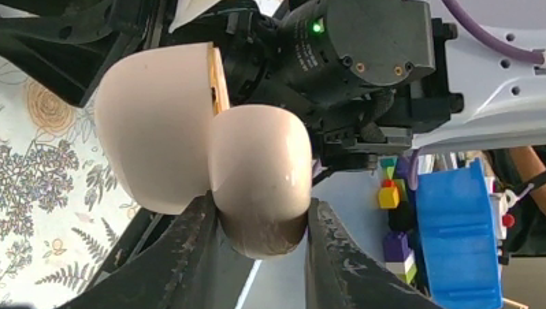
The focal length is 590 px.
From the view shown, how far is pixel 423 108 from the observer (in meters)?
0.357

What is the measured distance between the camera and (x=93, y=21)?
0.923 ft

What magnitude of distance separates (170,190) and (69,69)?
21.1cm

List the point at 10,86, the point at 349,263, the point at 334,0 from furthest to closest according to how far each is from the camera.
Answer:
the point at 10,86 > the point at 334,0 > the point at 349,263

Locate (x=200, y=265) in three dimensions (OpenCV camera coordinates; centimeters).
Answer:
(-1.3, 1.9, 10.3)

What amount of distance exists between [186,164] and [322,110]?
0.708ft

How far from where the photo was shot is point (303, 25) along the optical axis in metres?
0.280

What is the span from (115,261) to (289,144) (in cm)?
32.4

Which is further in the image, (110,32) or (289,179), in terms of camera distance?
(110,32)

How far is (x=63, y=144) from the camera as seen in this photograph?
385 millimetres

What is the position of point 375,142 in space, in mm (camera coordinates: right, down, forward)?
(63, -7, 365)

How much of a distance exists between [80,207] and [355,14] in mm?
230

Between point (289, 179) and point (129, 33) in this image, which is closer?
point (289, 179)

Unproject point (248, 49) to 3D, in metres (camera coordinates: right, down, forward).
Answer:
(-0.013, -0.057, 0.317)

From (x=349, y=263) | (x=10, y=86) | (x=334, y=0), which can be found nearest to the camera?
(x=349, y=263)

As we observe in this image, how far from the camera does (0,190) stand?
339 millimetres

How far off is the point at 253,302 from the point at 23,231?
28.0 cm

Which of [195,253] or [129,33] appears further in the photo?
[129,33]

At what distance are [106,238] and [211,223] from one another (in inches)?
12.04

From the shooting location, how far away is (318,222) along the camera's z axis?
0.408 ft

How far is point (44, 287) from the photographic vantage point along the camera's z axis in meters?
0.361

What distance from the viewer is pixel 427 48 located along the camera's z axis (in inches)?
11.33

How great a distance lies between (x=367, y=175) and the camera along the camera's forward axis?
93.0 cm
